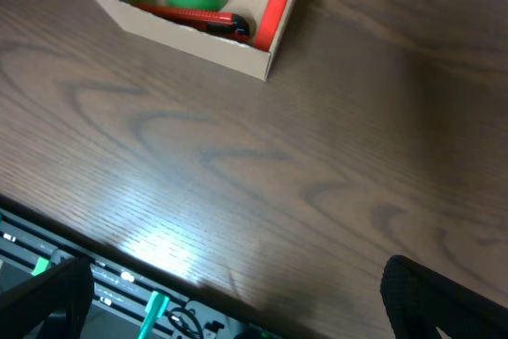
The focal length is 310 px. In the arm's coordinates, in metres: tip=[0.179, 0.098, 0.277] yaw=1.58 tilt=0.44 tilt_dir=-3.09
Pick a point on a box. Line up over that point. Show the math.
Box: at (222, 51)
Where the gripper would land: (240, 198)
Offset right in the picture ≈ -0.020 m
Offset up in the picture ≈ 0.159 m
Picture right, in the arm's axes = (cos(yaw), sin(yaw)) = (cos(1.58), sin(1.58)) = (-0.009, 1.000)
Picture up, in the arm's axes = (-sin(yaw), cos(yaw)) = (-1.000, -0.009)
Move = offset right · picture right + offset up · picture up = -0.020 · (-0.009, 1.000) + 0.159 · (-1.000, -0.009) = (-0.159, -0.021) m
Goal = tip + move = (0.179, 0.098) + (-0.159, -0.021) = (0.020, 0.077) m
Length of the move = √((-0.159)² + (-0.021)²) = 0.160 m
Lined up before the move (within 0.02 m)? 0.160 ≥ 0.02, so no
